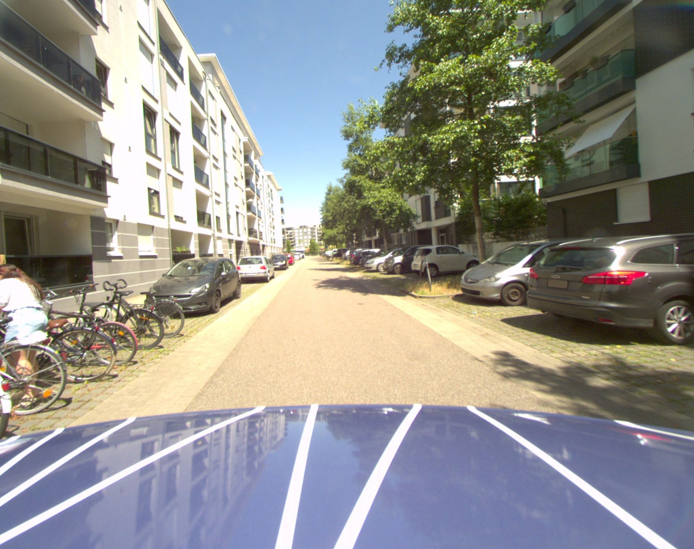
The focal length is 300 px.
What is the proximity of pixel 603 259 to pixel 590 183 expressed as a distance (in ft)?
31.2

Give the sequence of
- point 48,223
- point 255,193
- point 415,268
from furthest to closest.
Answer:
point 255,193
point 415,268
point 48,223

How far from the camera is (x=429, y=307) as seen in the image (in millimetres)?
8888

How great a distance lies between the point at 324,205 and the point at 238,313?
49.6 m

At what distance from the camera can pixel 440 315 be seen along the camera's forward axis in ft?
25.5

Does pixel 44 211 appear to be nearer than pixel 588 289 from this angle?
No

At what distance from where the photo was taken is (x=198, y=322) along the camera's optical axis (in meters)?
7.38

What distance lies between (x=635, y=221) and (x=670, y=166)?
6.41ft

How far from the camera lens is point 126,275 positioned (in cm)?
1076

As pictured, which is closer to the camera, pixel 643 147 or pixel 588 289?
pixel 588 289

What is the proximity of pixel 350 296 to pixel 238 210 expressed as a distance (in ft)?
73.3

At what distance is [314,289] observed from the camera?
13474mm

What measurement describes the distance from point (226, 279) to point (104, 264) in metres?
5.06

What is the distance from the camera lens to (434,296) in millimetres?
9974

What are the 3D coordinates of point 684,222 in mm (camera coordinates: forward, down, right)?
(9984, -1575, 9730)

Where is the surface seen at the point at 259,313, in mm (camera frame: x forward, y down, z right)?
(8426, 1092, -2529)

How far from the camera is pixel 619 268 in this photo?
4658 millimetres

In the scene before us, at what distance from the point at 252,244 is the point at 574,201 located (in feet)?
100

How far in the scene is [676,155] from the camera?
984 centimetres

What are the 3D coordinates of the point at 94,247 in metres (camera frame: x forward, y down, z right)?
(9.13, -0.87, -8.36)

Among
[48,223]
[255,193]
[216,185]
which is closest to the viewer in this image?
[48,223]

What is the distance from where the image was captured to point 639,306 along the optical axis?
15.1ft

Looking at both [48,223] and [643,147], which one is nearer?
[48,223]
